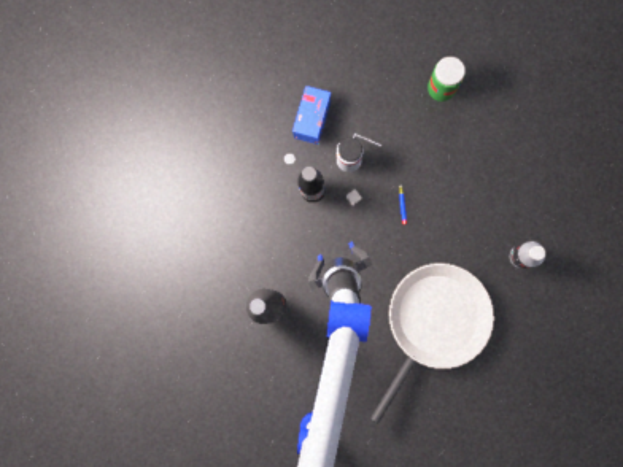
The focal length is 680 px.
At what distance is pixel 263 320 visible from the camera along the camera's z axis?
1.458m

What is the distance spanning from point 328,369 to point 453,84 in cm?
86.9

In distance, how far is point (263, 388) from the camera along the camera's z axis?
5.409 feet

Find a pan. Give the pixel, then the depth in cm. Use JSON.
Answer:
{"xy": [437, 321], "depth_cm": 164.5}

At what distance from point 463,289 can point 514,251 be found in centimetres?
15.0

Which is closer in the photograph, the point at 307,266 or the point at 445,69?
the point at 445,69

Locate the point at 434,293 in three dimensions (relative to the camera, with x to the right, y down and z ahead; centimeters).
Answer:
(29.6, 14.3, 165.2)

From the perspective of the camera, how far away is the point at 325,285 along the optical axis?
45.08 inches

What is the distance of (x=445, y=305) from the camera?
5.407ft

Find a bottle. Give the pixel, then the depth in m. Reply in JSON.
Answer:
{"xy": [266, 305], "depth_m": 1.397}

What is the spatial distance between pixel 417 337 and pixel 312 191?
43.6 centimetres

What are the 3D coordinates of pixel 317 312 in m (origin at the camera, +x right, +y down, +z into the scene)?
(0.013, 0.190, 1.662)

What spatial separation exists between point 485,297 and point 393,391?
307mm

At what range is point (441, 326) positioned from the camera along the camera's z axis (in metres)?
1.644

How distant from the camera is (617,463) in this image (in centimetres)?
160.2

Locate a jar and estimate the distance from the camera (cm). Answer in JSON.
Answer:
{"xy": [445, 78], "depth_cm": 156.9}

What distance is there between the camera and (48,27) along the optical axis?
1.763 metres

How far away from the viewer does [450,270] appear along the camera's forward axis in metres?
1.631
